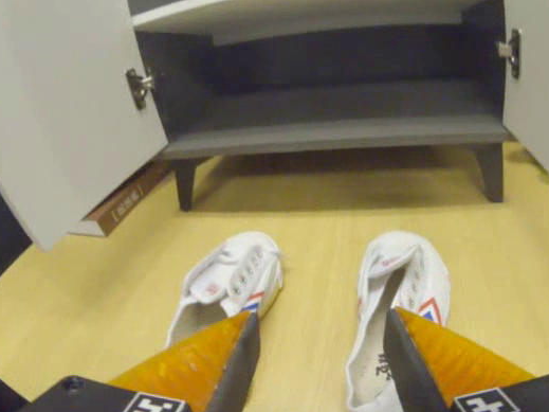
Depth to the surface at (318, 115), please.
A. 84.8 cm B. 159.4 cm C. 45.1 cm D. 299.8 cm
C
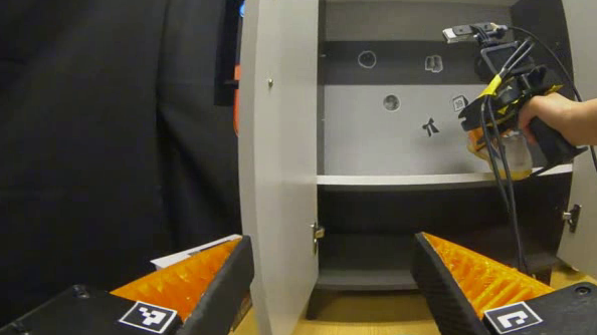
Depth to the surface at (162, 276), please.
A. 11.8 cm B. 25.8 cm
A
